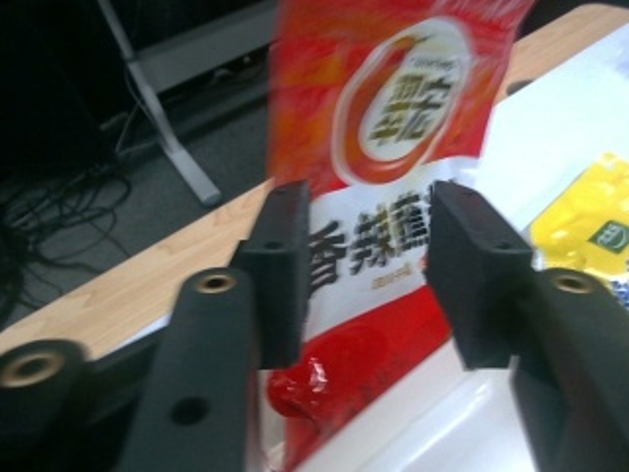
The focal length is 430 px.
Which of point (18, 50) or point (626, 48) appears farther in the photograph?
point (18, 50)

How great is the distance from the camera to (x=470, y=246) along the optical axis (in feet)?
0.276

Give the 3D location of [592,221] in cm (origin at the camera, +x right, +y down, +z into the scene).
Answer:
(18.4, -1.0, 26.9)

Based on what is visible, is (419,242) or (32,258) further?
(32,258)

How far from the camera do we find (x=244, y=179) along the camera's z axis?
1496 millimetres

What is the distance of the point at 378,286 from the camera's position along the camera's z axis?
0.165 metres

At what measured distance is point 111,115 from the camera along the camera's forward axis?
5.755ft

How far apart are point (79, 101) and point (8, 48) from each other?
214mm

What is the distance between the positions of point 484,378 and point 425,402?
0.035 meters

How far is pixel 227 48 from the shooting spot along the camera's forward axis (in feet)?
5.199

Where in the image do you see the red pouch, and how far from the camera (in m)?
(390, 97), 0.141 m

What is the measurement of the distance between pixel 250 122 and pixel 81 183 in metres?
0.674

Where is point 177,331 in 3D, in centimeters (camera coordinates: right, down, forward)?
(-2.1, 1.5, 6.6)

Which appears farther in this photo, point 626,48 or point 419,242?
point 626,48

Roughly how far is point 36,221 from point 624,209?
5.681 ft

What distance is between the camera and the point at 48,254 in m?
1.408

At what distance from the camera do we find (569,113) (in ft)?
1.229

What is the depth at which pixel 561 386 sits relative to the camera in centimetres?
6.0
